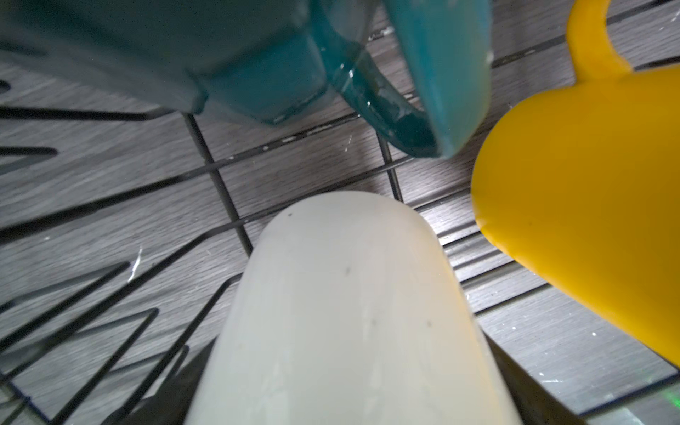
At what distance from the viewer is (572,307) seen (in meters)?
0.185

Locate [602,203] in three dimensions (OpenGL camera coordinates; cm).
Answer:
(7.0, 0.0, -6.6)

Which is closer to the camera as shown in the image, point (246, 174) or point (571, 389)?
point (246, 174)

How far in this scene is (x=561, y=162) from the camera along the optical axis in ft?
0.255

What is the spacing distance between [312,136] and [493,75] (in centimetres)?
10.3

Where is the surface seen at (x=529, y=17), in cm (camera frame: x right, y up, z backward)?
(9.4, 9.1, -12.4)

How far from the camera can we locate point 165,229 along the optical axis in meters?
0.131

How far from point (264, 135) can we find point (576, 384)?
317 mm

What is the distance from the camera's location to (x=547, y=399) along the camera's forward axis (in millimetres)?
61

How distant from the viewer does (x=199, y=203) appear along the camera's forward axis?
13.0cm

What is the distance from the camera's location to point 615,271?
0.065m

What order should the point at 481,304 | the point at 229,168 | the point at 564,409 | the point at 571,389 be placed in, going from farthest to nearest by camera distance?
1. the point at 571,389
2. the point at 481,304
3. the point at 229,168
4. the point at 564,409

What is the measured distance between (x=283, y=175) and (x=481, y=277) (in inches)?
5.83

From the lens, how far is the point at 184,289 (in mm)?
141

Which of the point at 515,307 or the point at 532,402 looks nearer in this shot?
the point at 532,402

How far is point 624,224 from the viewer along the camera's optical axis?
61 mm

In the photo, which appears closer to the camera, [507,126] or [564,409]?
[564,409]

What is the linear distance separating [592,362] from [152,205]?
0.349 metres

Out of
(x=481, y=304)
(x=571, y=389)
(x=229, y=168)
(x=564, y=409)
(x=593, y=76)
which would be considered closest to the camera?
(x=564, y=409)

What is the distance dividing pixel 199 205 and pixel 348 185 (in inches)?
3.26

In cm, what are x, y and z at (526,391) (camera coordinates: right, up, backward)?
(4.8, -4.7, -6.4)

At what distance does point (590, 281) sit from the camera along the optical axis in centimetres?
7.3
